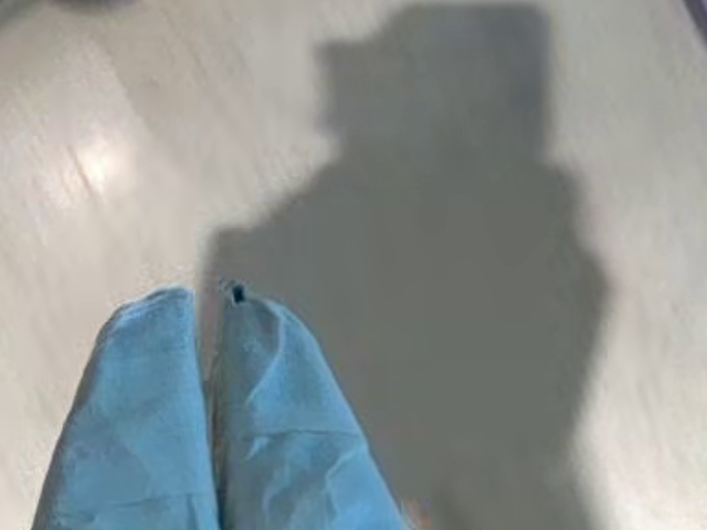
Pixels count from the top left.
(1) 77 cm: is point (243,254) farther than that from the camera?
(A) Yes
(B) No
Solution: B
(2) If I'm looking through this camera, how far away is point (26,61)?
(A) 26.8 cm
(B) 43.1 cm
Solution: B
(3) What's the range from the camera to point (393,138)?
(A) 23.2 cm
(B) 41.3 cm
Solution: B
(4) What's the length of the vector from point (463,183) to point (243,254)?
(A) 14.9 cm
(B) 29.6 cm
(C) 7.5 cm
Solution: C
